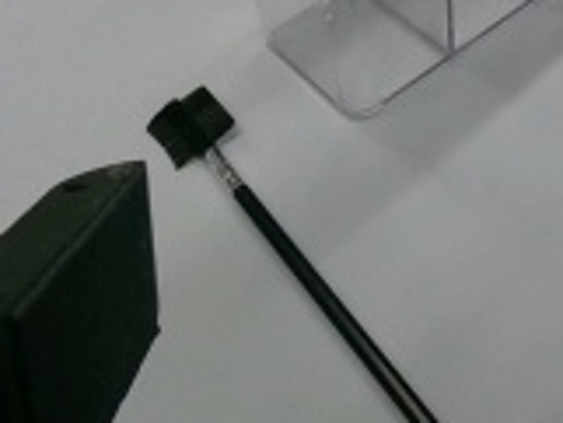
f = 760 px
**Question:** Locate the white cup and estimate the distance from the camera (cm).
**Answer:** no white cup in this image

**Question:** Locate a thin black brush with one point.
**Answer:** x=323, y=295

